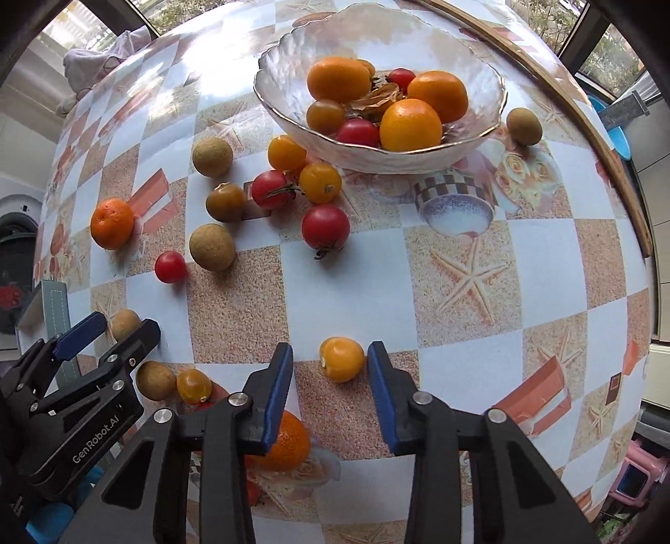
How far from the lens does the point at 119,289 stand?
15.3 centimetres

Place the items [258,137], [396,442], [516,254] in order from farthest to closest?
1. [258,137]
2. [516,254]
3. [396,442]

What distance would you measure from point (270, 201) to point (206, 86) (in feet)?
0.51

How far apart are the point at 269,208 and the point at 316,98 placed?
0.234ft

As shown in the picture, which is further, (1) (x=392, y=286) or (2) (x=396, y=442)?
(1) (x=392, y=286)

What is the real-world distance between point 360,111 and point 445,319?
119mm

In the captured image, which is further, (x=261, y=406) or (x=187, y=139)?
(x=187, y=139)

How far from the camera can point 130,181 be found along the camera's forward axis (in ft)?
0.52

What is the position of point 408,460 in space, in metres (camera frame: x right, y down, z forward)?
(0.046, 0.100, 0.118)

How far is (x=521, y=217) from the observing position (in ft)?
0.39

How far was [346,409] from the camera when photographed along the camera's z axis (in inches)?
4.96

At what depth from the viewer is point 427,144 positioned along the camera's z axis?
0.10 meters

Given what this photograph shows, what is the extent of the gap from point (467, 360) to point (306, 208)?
12.0 centimetres

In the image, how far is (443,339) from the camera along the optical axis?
121 millimetres

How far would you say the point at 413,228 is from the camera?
0.417 feet

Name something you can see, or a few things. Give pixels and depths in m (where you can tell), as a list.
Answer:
- yellow cherry tomato (341, 359): 0.109 m
- glass bowl (288, 119)
- orange (288, 443): 0.100 m

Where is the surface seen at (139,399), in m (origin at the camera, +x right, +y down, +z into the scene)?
(-0.146, 0.087, 0.145)

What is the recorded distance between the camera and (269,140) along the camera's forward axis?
5.59 inches
